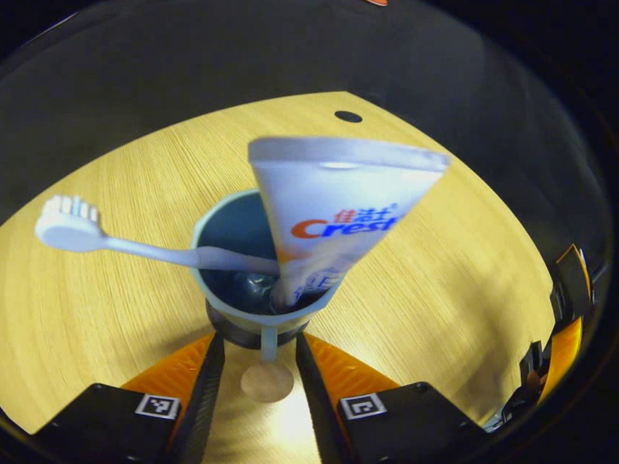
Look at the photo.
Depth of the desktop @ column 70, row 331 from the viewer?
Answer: Approximately 125 mm
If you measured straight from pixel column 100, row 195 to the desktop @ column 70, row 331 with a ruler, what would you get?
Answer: Approximately 209 mm
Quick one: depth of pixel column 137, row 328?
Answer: Approximately 158 mm
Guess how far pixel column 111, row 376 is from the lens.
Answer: Approximately 119 mm
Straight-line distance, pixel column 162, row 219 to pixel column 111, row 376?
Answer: Approximately 205 mm
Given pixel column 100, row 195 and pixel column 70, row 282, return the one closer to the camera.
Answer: Pixel column 70, row 282
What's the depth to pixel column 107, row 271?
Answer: Approximately 180 mm
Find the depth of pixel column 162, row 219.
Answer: Approximately 218 mm
